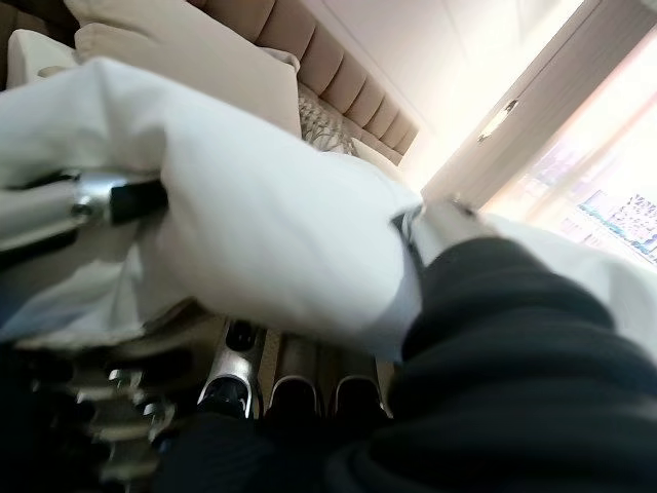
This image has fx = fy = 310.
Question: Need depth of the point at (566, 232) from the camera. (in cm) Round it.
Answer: 202 cm

